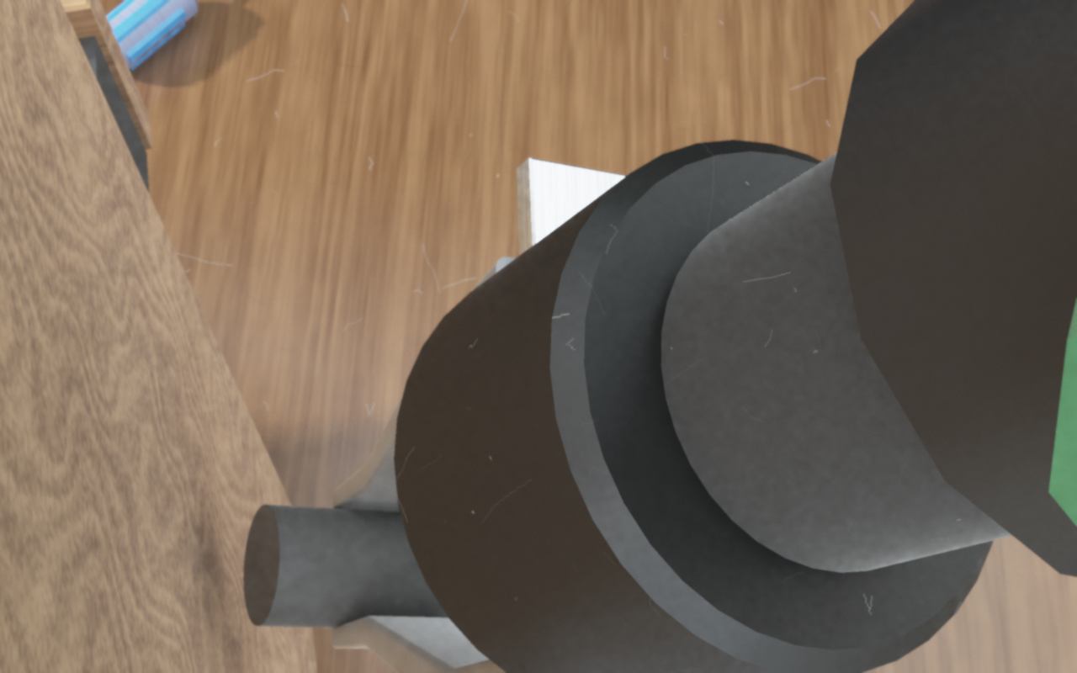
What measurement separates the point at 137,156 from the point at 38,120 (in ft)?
0.693

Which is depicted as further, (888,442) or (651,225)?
(651,225)

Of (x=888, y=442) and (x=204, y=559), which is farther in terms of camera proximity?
(x=204, y=559)

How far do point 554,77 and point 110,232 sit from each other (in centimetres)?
34.0

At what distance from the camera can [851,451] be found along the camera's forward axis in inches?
6.55

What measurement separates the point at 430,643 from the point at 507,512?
0.095 metres

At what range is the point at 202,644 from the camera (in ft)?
1.014

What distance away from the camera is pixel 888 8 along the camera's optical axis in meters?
0.616

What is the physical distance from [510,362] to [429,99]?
0.411 m

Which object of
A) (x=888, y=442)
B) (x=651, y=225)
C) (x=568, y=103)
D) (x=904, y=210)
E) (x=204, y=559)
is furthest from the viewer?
(x=568, y=103)

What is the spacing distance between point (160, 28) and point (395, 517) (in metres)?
0.336

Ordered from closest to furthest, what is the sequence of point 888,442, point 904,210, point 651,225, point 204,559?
point 904,210 → point 888,442 → point 651,225 → point 204,559

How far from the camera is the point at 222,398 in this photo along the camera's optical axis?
38.8cm

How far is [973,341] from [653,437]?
6.4 cm

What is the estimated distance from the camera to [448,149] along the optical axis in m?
0.588

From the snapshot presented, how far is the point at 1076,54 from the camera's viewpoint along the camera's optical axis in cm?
12.1

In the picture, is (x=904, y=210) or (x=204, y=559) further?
(x=204, y=559)

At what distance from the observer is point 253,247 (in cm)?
56.9

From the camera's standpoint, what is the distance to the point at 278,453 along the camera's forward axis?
52.7 centimetres

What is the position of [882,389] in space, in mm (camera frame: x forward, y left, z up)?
(158, -36, -6)

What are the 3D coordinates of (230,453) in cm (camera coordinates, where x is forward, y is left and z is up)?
(38.6, 8.0, -3.0)

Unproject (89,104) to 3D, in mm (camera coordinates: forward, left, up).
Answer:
(287, 86, 45)

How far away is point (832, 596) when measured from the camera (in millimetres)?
197
